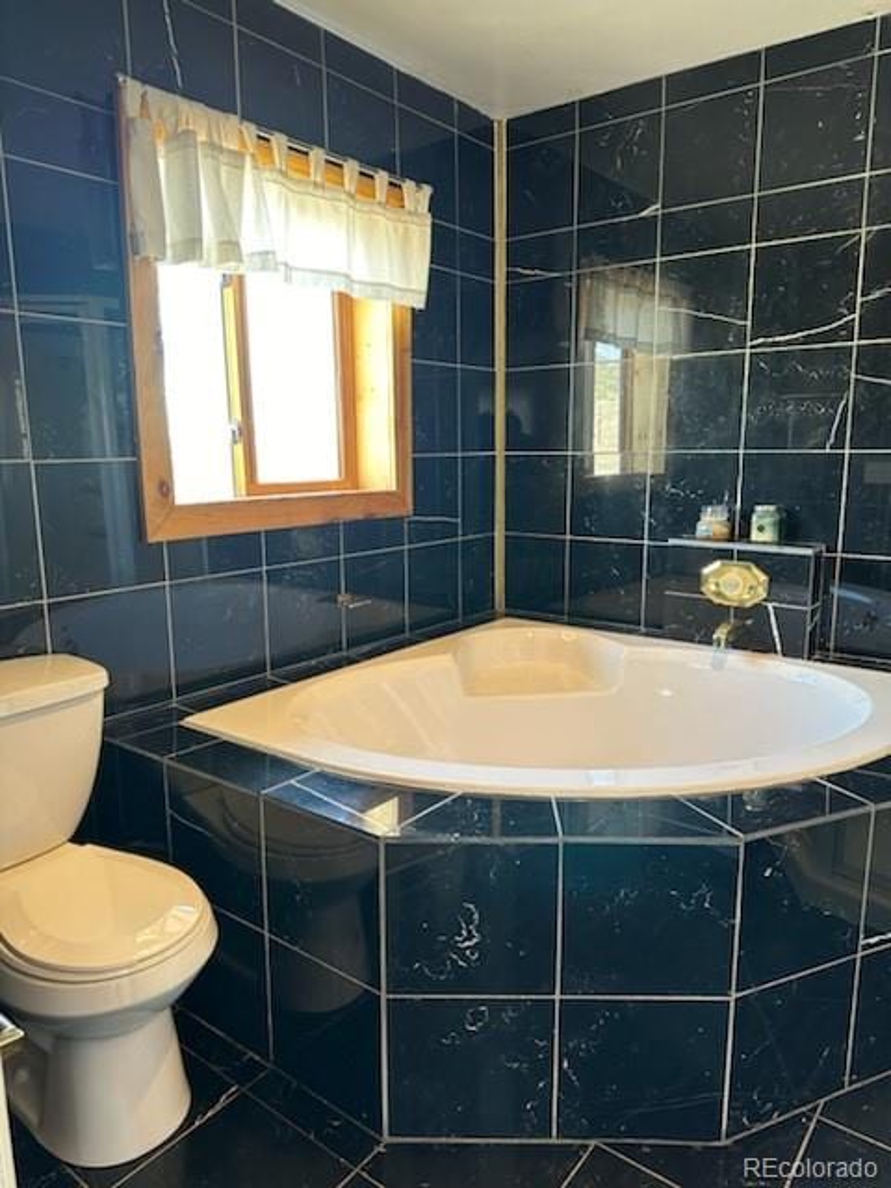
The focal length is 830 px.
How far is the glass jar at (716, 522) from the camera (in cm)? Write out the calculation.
Endpoints: (713, 504), (713, 541)
Physical size ≈ 11.9 cm
Size in pixels = 541 - 504 = 37 px
Depth = focal length · physical size / size in pixels = 830 · 11.9 / 37 = 266.9 cm
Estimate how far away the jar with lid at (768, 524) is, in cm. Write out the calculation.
Endpoints: (766, 504), (766, 544)
Physical size ≈ 12.6 cm
Size in pixels = 544 - 504 = 40 px
Depth = focal length · physical size / size in pixels = 830 · 12.6 / 40 = 261.4 cm
